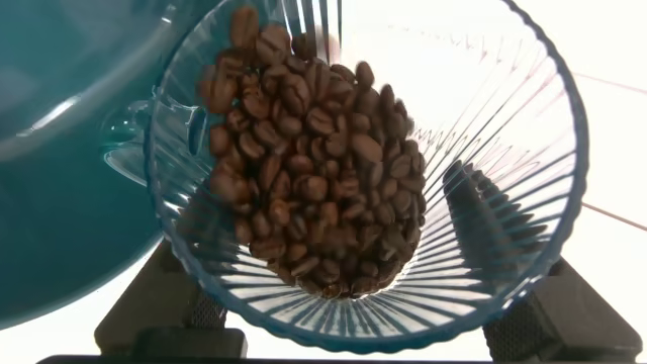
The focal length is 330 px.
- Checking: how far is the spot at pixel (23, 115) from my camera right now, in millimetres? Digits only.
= 151
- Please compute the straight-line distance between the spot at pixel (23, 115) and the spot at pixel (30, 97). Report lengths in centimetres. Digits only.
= 0.9
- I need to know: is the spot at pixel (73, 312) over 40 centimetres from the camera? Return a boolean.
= false
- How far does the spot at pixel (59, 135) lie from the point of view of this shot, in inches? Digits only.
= 6.4
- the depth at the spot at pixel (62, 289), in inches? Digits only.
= 5.1
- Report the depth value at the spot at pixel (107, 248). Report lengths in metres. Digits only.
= 0.146
